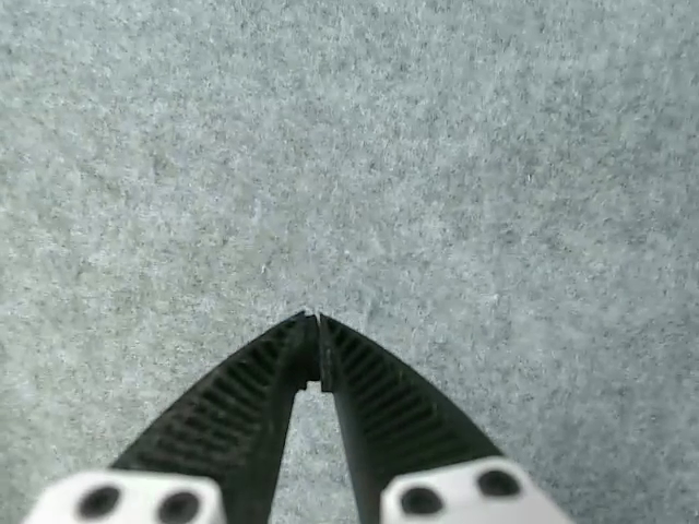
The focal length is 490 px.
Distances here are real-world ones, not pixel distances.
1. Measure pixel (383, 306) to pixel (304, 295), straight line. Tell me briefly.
About 1.5 in apart.
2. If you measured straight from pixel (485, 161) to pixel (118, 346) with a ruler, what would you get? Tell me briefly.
roughly 7.8 in
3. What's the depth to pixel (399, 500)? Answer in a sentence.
That's 2.9 in.
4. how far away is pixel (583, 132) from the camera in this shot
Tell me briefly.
About 8.4 in.
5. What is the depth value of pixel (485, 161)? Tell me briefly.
Approximately 8.6 in.
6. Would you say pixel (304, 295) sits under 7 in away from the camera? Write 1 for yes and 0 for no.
0
